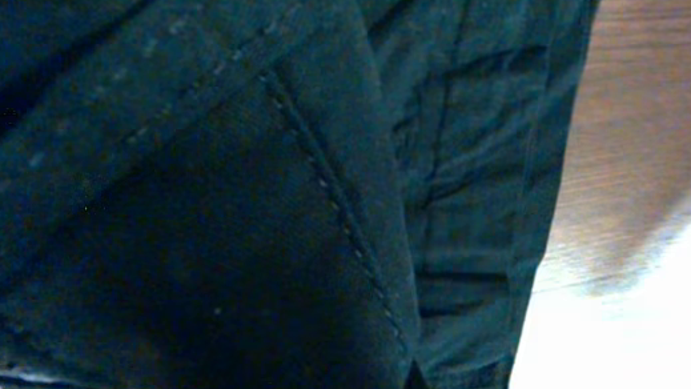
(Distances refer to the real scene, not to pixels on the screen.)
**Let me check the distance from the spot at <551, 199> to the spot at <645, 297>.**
~8.5 cm

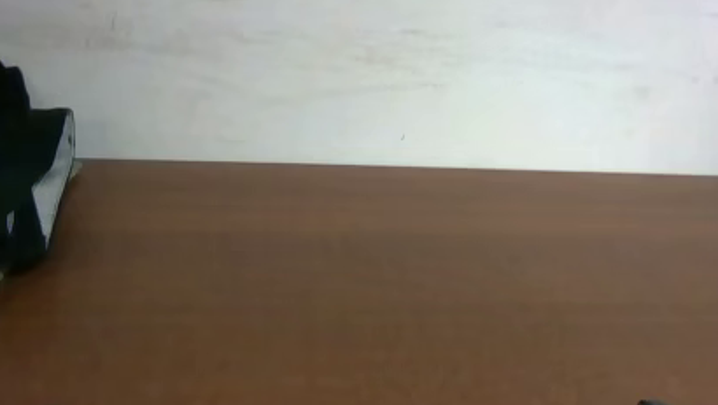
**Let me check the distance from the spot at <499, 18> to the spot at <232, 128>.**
~30.3 cm

